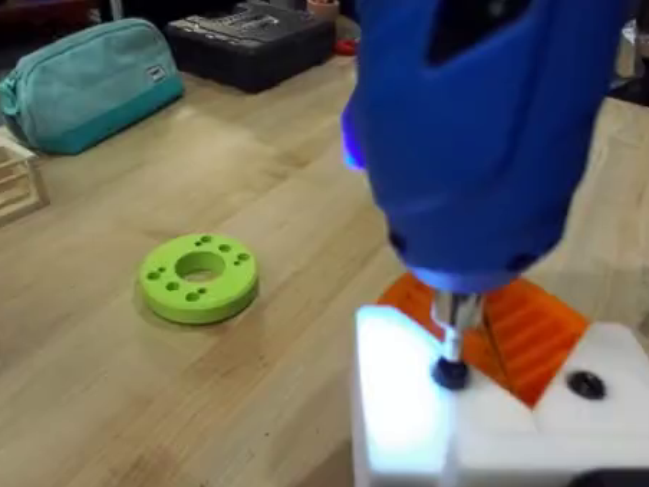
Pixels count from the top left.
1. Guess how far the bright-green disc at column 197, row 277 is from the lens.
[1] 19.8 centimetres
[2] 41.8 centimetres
[2] 41.8 centimetres
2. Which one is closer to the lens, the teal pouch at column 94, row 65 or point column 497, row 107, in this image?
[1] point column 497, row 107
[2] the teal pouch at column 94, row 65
[1] point column 497, row 107
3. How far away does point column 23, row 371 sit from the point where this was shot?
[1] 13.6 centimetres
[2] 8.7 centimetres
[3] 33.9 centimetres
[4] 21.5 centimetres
[3] 33.9 centimetres
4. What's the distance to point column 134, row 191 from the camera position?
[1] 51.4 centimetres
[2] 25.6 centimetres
[1] 51.4 centimetres
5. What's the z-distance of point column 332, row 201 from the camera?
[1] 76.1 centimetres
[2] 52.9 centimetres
[2] 52.9 centimetres
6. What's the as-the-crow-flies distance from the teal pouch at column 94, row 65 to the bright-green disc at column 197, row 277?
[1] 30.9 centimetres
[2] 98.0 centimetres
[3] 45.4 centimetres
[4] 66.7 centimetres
[1] 30.9 centimetres
